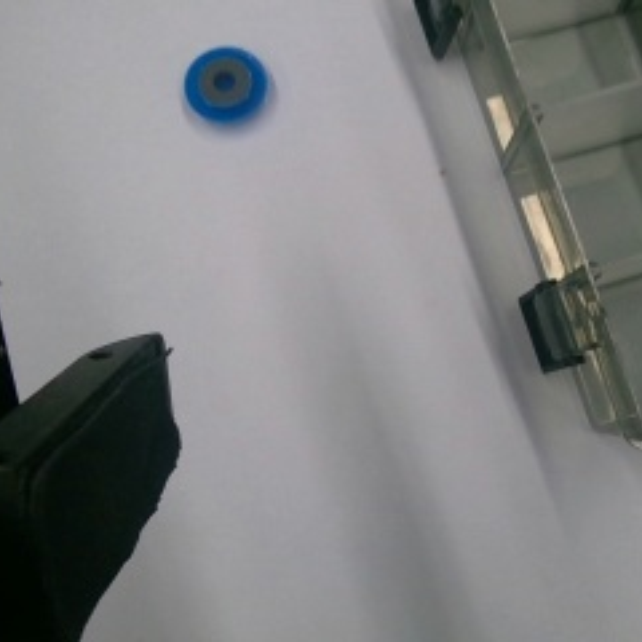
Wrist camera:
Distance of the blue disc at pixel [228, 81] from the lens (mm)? 204
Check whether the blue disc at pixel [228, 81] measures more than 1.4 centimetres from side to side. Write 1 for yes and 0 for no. 1
